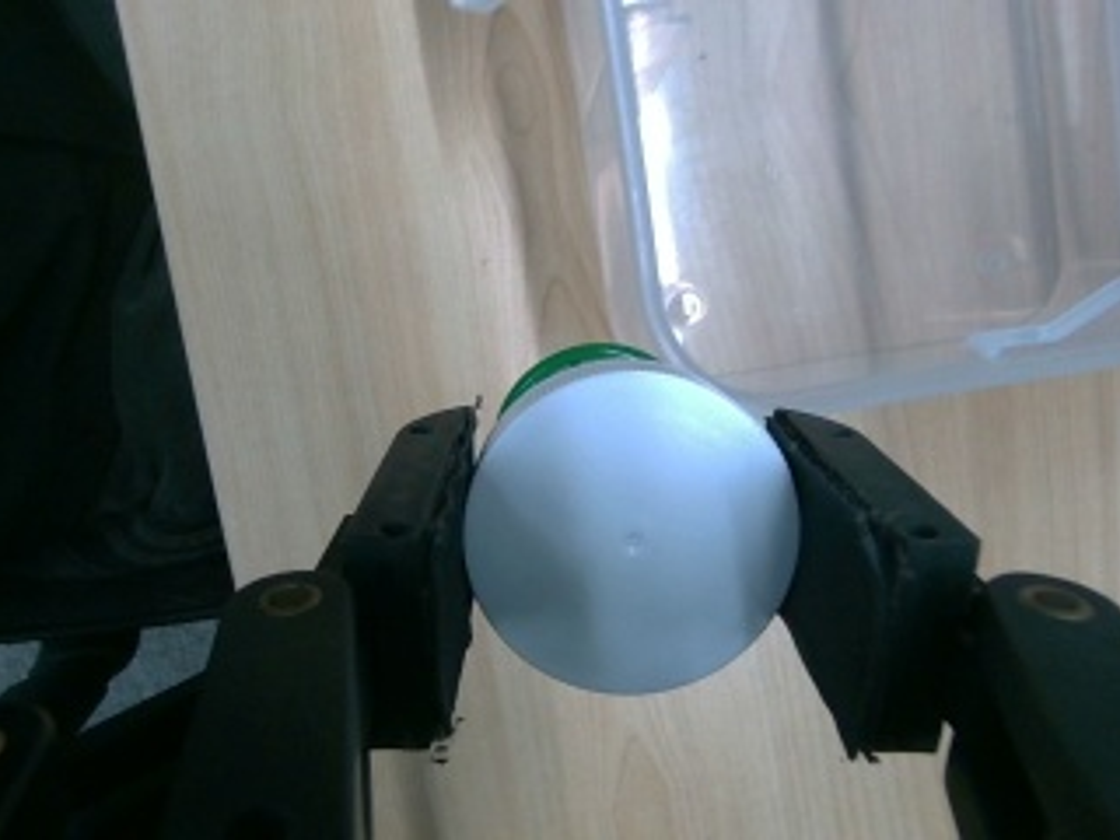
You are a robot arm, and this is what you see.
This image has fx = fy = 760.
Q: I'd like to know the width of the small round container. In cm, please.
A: 3.9
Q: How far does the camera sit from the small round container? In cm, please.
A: 8.6
